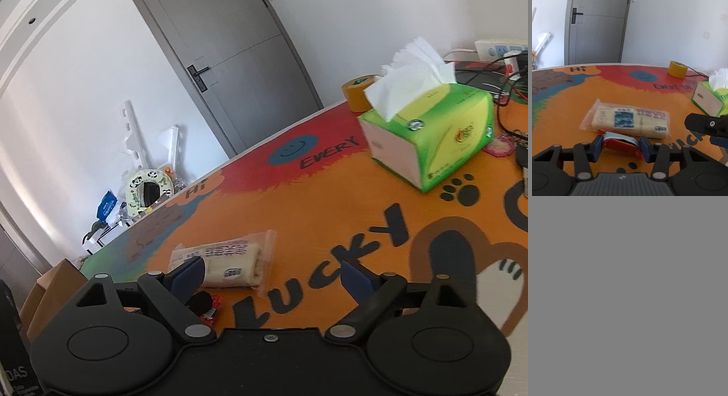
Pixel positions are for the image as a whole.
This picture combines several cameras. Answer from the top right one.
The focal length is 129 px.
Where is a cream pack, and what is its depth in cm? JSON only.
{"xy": [630, 122], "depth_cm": 17.8}
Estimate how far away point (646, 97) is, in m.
0.294
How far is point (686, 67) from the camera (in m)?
0.444
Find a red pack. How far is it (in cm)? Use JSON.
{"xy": [621, 144], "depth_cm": 13.3}
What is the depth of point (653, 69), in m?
0.481
